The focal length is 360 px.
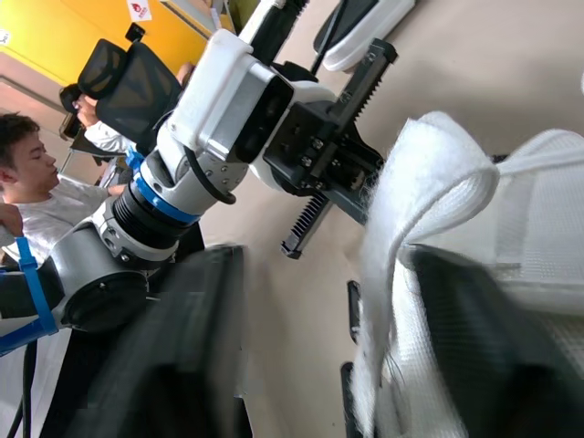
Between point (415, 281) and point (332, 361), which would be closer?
point (415, 281)

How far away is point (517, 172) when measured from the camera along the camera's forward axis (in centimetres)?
10.5

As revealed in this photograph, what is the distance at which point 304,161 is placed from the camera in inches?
6.84

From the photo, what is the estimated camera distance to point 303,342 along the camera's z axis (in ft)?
0.80

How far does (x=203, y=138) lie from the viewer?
0.456ft

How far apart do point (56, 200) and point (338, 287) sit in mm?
1204

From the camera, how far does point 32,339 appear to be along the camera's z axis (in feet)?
0.88

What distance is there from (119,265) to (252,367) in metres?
0.13

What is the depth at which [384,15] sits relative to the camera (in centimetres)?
30.6

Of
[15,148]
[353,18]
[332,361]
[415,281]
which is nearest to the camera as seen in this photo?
[415,281]

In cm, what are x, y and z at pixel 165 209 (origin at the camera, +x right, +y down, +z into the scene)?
(-8.9, -0.8, 25.4)

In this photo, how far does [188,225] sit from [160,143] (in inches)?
2.51

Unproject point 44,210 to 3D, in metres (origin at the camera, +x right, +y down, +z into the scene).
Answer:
(-0.739, -0.030, 1.065)

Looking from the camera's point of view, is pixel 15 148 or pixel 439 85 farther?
pixel 15 148

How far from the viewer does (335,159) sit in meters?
0.18

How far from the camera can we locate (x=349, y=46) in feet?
1.06

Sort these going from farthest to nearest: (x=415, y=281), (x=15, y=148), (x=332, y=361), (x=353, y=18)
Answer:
(x=15, y=148) → (x=353, y=18) → (x=332, y=361) → (x=415, y=281)

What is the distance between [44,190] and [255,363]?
1115 mm

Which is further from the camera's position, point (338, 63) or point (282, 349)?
point (338, 63)

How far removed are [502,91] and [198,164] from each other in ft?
0.62

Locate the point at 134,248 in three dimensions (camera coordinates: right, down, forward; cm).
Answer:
(-11.6, 2.1, 26.4)

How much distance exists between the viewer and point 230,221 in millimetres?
427
